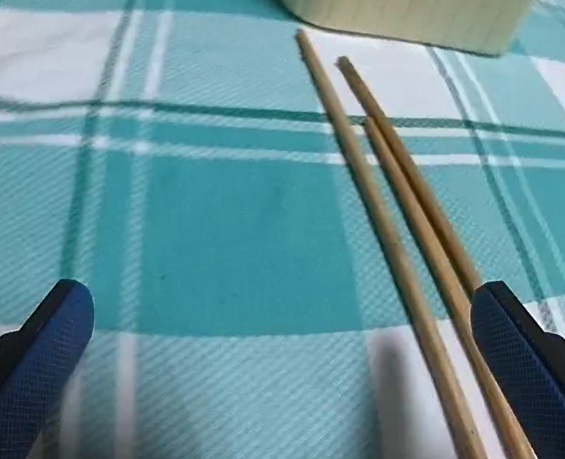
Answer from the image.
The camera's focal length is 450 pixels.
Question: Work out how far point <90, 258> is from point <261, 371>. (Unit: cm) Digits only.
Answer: 6.5

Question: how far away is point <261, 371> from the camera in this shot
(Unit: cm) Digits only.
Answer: 13.4

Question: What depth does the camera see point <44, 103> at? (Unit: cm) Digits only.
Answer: 16.8

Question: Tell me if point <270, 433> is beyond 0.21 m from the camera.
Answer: No.

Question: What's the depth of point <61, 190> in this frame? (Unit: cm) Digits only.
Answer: 15.0

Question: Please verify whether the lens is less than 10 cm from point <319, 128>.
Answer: No.

